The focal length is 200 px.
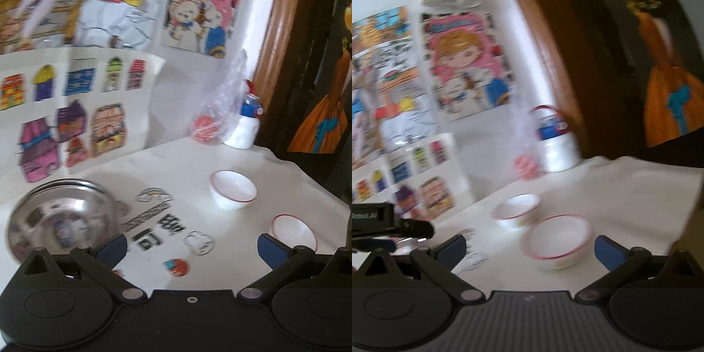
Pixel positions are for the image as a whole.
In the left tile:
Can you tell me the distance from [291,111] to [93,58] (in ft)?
2.561

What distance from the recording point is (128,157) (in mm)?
442

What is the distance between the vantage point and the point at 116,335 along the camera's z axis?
0.038 metres

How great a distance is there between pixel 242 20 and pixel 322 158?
105.0 centimetres

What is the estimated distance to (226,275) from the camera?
9.59 inches

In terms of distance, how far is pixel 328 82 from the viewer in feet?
2.305

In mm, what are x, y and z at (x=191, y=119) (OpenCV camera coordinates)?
(42, -163, 568)

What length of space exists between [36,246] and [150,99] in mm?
364

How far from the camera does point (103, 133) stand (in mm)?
378

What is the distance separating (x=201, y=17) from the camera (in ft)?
1.236

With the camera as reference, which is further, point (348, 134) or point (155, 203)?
point (348, 134)

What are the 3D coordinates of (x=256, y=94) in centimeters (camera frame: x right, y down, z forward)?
(25.3, -26.9, 58.2)

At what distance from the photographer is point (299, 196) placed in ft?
1.398

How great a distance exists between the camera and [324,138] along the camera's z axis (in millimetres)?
958

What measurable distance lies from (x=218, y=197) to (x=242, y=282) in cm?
14.7

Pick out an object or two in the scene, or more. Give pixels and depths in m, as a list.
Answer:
- white-covered desk (178, 168): 0.441 m
- steel bowl (60, 216): 0.262 m

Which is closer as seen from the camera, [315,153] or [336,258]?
[336,258]

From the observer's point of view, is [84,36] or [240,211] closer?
[84,36]
